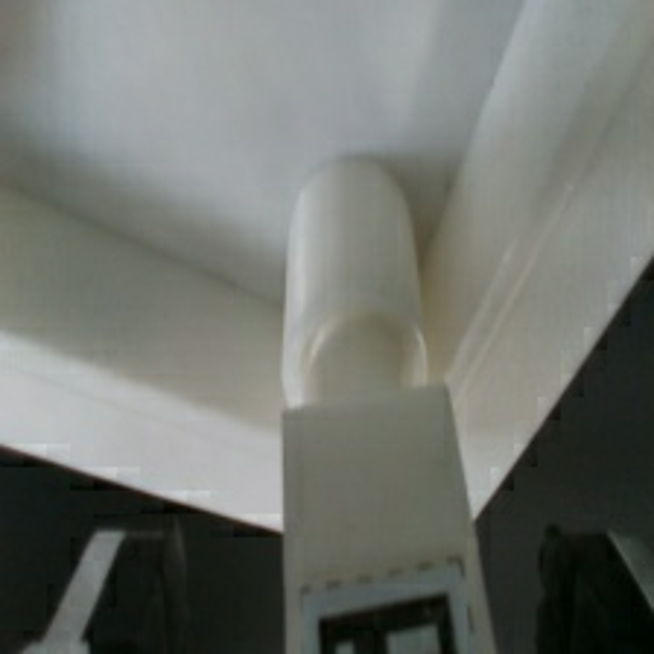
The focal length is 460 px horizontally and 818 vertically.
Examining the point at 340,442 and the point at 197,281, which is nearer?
the point at 340,442

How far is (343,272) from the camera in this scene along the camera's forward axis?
95mm

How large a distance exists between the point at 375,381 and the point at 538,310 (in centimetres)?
3.5

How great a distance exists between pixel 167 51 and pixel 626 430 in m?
0.16

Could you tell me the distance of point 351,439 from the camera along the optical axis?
81 mm

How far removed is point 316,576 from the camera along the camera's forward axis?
0.229ft

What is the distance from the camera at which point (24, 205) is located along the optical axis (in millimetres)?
114

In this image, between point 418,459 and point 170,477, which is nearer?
point 418,459

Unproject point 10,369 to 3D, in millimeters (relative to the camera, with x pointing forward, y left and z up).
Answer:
(104, 73, -6)

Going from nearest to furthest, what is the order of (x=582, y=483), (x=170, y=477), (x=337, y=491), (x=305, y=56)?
(x=337, y=491), (x=305, y=56), (x=170, y=477), (x=582, y=483)

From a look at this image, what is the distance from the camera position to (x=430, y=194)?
11.5 centimetres

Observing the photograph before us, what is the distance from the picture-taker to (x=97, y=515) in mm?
183

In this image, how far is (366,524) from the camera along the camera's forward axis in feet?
0.25

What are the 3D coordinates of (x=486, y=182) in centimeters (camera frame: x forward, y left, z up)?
(10.1, -3.4, 1.7)

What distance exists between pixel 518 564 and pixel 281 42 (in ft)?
0.54

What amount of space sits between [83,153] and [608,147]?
0.11m

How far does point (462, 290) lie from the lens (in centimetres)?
10.4

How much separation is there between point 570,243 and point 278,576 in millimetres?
155

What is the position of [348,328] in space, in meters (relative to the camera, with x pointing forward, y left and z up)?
(0.095, -0.004, -0.001)

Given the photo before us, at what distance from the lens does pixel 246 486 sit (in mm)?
124

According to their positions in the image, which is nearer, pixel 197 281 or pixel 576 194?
pixel 576 194

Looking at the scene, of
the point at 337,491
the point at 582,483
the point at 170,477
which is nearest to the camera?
the point at 337,491

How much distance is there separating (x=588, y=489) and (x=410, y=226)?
11.0 cm
